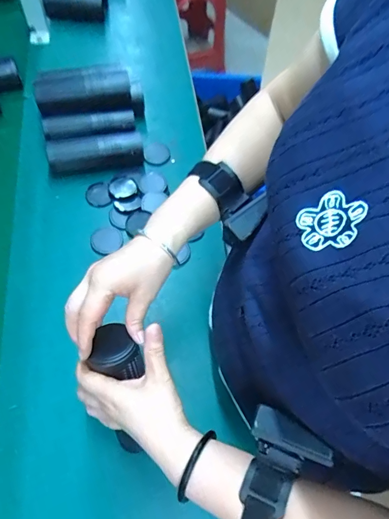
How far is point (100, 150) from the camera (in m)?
0.634
